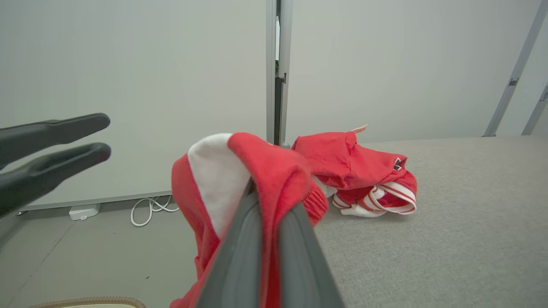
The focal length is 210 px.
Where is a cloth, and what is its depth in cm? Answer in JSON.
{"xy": [362, 172], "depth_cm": 25.9}
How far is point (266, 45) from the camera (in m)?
0.646
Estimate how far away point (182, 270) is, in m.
0.609
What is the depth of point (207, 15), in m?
0.579
